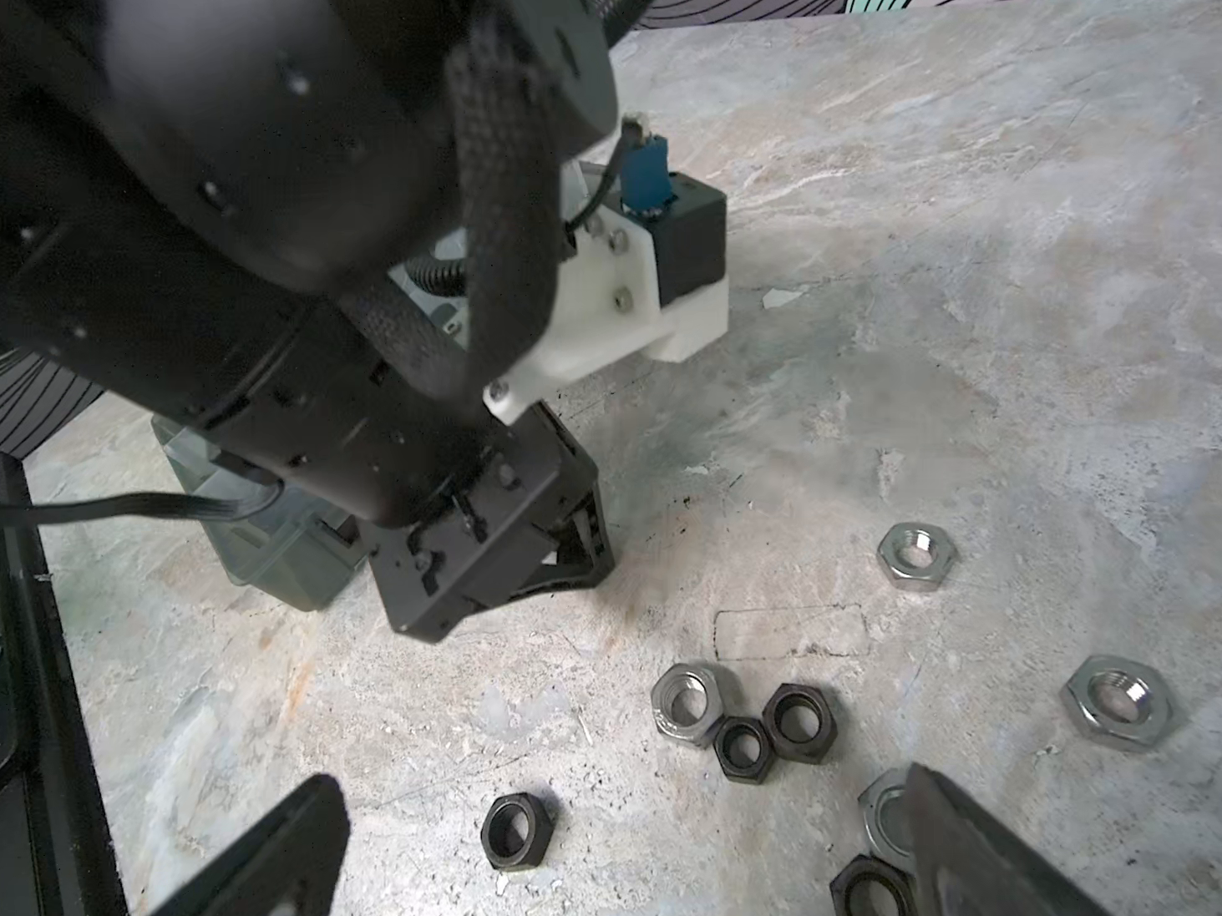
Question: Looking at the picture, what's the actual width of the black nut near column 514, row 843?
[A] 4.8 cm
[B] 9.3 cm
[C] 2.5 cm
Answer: [C] 2.5 cm

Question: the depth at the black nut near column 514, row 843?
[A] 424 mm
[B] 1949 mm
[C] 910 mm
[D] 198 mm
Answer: [D] 198 mm

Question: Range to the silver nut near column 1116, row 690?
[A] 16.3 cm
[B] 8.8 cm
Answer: [A] 16.3 cm

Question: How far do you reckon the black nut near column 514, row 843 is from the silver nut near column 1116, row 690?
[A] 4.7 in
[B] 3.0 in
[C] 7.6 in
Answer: [C] 7.6 in

